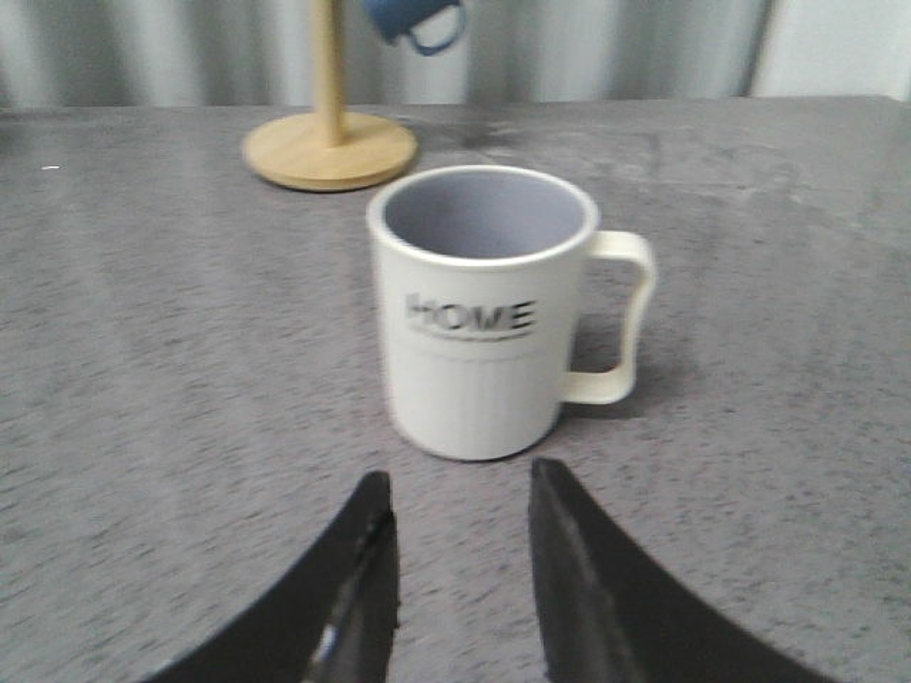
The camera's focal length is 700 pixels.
In the pointing direction, the distance still to close between the jaws and the cup located at (481,248) is 19.8 centimeters.
The horizontal offset in the image from the tool tip to the cup located at (481,248) is 0.9 centimeters to the right.
